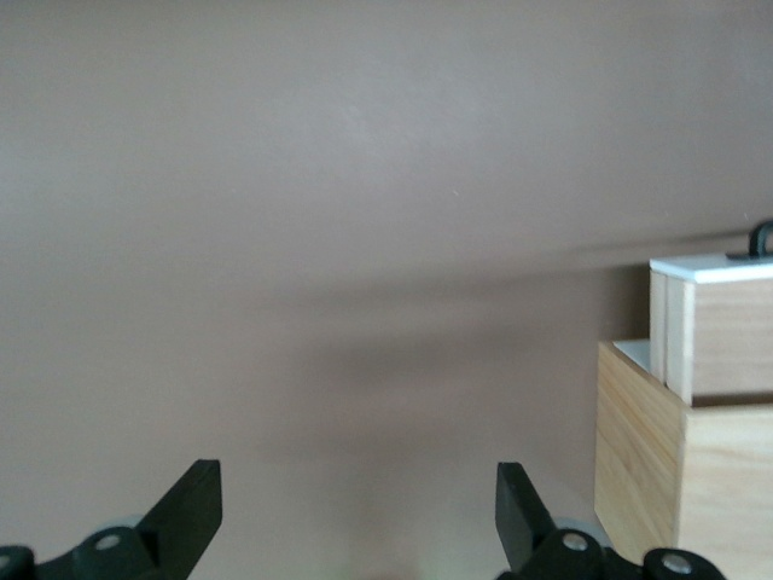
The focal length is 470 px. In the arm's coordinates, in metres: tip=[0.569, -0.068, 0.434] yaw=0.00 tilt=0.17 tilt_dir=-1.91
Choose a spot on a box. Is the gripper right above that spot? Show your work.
Box: pixel (709, 301)
Where the gripper would land: (400, 260)
Gap right in the image ≈ 0.278 m
Gap up in the image ≈ -0.011 m
Image right, in the arm's axes = (cos(yaw), sin(yaw)) = (cos(0.00), sin(0.00)) = (1.000, 0.000)
Image up, in the arm's axes = (-sin(yaw), cos(yaw)) = (0.000, 1.000)
Move = gap right × image right + gap up × image up = 0.278 × (1.000, 0.000) + (-0.011) × (0.000, 1.000) = (0.278, -0.011) m
Target = tip + move = (0.569, -0.068) + (0.278, -0.011) = (0.847, -0.079) m
Distance to move = √(0.278² + (-0.011)²) = 0.278 m
Lined up (within 0.02 m)? 0.278 ≥ 0.02, so no
